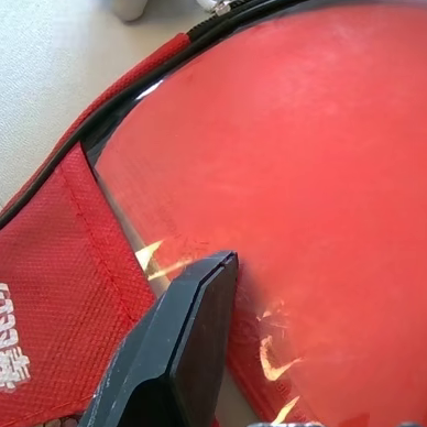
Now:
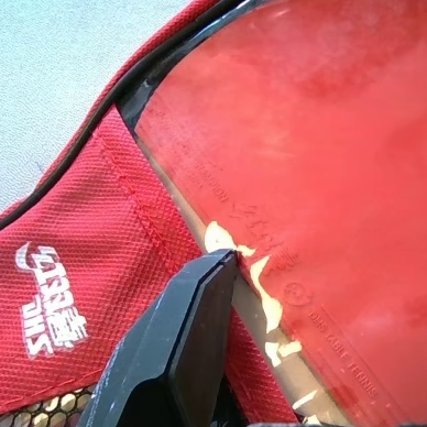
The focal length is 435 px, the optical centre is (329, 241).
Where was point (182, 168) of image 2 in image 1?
[137, 205]
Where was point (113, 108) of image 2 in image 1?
[77, 145]
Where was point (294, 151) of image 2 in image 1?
[254, 187]
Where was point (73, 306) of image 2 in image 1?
[17, 345]
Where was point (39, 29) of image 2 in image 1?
[14, 60]
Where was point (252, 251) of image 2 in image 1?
hidden
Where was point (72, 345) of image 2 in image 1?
[13, 385]
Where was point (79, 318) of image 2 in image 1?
[23, 358]
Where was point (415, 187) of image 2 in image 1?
[373, 225]
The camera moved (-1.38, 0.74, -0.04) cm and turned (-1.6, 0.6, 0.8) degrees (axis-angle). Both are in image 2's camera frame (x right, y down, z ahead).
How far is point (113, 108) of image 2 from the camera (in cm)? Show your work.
Same point in image 1: (77, 145)
Lens distortion: small
With the camera's turn undone = (77, 145) rotated by (1.6, -0.6, -0.8) degrees = (68, 135)
Disparity in x = 68 - 113 = -45 px
Pixels from centre = 68 - 329 = -261 px
Depth = (focal length · move right - pixels from centre · move ahead) / disparity = (435 · (-1.38) - (-261) · (-0.04)) / (-45) = (-600.3 - 10.44) / (-45) = -610.74 / (-45) = 13.6 cm
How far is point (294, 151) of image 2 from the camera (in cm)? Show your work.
Same point in image 1: (254, 187)
Lens distortion: small
With the camera's turn undone = (254, 187) rotated by (1.6, -0.6, -0.8) degrees = (248, 176)
Disparity in x = 248 - 294 = -46 px
Pixels from centre = 248 - 329 = -81 px
Depth = (focal length · move right - pixels from centre · move ahead) / disparity = (435 · (-1.38) - (-81) · (-0.04)) / (-46) = (-600.3 - 3.24) / (-46) = -603.54 / (-46) = 13.1 cm
